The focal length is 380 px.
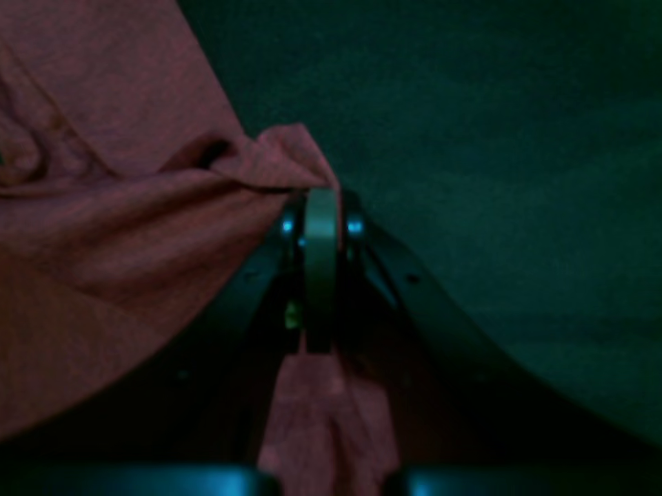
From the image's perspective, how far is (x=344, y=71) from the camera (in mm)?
175

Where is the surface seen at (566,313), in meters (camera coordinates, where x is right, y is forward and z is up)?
(0.116, 0.186, -0.032)

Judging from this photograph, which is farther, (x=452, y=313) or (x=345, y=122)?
(x=345, y=122)

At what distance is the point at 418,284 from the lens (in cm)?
7.8

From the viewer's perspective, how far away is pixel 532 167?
0.600 feet

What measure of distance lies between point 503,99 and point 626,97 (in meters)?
0.06

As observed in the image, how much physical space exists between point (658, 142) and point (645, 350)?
0.10 meters

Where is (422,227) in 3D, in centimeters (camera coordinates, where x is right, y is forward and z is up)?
(4.3, 18.0, 1.0)

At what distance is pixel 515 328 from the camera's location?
185mm

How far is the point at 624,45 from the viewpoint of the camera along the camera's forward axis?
185mm

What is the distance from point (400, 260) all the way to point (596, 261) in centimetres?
15.4

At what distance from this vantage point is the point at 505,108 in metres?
0.18

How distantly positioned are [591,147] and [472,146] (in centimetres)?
6.0

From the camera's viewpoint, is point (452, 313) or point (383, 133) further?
point (383, 133)

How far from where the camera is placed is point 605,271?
18.7 centimetres

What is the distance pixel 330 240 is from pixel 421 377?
3.8 centimetres

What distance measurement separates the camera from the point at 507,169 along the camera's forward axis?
18.2cm

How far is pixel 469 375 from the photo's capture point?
57mm

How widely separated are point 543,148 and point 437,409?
0.543 ft

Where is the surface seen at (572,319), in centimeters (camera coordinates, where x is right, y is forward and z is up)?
(11.9, 18.6, -3.6)
